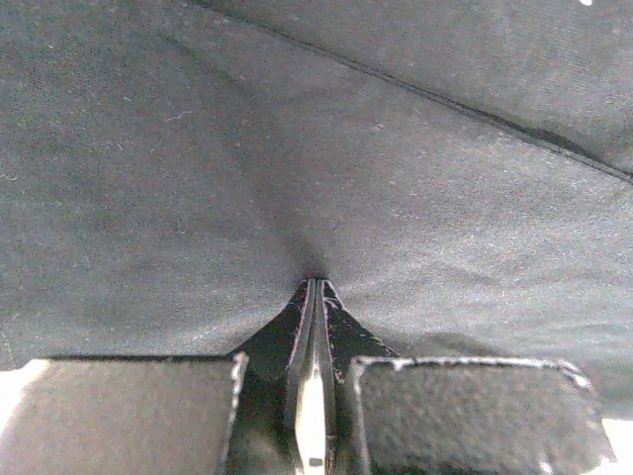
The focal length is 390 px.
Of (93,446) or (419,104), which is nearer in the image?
(93,446)

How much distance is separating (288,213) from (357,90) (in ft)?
0.147

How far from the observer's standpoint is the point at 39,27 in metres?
0.087

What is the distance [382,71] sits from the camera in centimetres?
9.8

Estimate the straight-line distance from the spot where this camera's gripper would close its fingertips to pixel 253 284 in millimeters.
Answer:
24

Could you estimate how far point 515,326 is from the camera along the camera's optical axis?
0.595ft

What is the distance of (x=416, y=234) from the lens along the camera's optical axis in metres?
0.134

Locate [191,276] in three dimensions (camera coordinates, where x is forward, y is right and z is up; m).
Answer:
(0.145, -0.047, -0.013)

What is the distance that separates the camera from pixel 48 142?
4.21 inches

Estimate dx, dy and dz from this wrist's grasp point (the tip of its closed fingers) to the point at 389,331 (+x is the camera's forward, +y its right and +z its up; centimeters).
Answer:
(3.1, 3.3, -2.4)

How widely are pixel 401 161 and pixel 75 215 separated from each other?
101 millimetres

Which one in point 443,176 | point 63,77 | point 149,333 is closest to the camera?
point 63,77

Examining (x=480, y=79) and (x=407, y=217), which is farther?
(x=407, y=217)

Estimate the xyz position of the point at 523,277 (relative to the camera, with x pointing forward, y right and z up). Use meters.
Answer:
(0.151, 0.077, -0.014)

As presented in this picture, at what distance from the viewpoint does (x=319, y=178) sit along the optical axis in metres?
0.119

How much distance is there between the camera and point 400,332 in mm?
183

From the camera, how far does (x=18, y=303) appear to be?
150mm

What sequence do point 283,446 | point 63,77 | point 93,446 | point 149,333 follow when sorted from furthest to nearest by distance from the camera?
point 149,333 → point 63,77 → point 283,446 → point 93,446

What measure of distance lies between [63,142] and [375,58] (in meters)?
0.085

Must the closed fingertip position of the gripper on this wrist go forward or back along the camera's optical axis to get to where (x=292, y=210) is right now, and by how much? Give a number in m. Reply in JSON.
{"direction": "back", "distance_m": 0.022}

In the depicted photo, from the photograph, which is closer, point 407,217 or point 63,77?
point 63,77

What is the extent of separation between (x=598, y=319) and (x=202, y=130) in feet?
0.613

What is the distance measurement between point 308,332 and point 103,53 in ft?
0.263

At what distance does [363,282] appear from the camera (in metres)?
0.152

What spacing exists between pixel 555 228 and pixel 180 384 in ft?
0.438

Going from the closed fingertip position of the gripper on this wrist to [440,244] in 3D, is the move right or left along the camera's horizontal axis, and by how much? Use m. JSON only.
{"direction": "right", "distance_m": 0.043}

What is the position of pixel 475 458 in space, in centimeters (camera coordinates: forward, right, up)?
(3.0, 1.2, -1.7)
